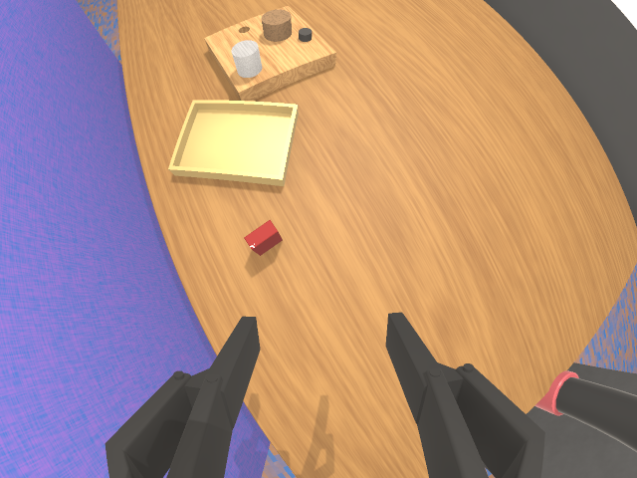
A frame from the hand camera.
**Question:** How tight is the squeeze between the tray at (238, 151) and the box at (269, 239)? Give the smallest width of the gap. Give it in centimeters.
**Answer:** 7 cm

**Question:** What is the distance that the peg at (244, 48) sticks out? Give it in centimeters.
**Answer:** 5 cm

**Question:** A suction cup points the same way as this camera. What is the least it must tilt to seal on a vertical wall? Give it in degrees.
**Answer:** 80°

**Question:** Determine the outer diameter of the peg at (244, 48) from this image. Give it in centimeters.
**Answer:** 4 cm

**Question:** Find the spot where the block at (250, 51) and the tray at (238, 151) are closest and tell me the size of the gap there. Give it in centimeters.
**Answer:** 1 cm

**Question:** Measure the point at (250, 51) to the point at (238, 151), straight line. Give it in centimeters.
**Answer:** 16 cm

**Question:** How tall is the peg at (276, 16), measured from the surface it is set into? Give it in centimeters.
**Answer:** 4 cm

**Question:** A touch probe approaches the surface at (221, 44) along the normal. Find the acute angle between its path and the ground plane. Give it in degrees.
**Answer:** 90°

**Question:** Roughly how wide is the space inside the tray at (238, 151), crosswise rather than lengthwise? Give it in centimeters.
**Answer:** 12 cm

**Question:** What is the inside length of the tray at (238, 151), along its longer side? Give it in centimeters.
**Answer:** 17 cm

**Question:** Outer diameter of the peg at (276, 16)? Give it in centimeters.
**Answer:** 5 cm

